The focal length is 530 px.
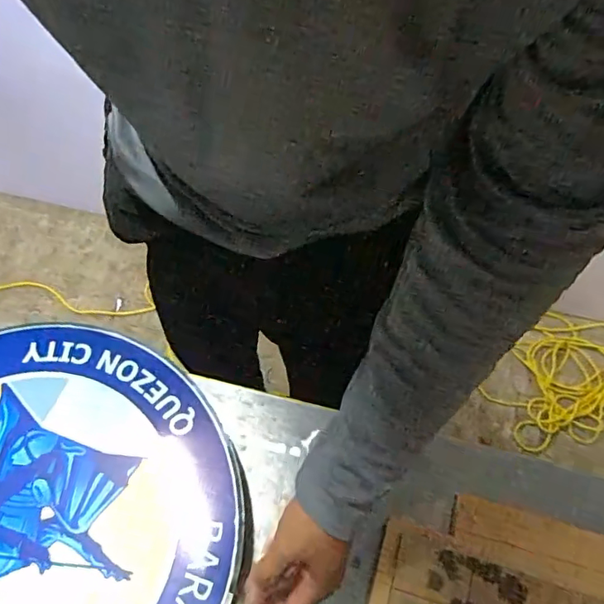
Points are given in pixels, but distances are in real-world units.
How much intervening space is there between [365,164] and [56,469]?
37.7 cm

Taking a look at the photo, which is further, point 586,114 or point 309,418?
point 309,418

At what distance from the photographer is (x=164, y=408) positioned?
50.3 centimetres

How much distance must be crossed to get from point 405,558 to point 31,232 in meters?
1.49

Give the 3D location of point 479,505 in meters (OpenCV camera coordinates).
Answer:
(0.174, 0.205, 0.536)

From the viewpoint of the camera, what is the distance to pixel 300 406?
0.58 metres

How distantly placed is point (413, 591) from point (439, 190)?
0.36m

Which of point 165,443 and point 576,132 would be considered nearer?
point 576,132

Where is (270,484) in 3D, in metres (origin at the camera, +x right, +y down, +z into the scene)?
(-0.035, 0.194, 0.544)

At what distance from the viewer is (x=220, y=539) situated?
0.45 m

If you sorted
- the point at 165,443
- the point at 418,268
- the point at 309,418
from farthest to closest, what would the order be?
the point at 309,418, the point at 165,443, the point at 418,268

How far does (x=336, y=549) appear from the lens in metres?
0.40

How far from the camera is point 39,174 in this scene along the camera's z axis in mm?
624

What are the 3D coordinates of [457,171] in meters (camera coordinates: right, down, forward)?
(0.090, -0.075, 0.335)

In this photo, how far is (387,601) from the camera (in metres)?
0.48

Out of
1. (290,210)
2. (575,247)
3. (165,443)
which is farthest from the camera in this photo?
(165,443)

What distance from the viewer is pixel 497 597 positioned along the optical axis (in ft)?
1.59

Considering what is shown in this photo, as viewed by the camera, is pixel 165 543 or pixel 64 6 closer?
pixel 64 6

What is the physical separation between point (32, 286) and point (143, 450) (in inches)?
47.51

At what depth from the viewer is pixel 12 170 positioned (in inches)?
23.67

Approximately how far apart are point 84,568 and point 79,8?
41.7 centimetres

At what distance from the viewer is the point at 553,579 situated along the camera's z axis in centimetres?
49.7
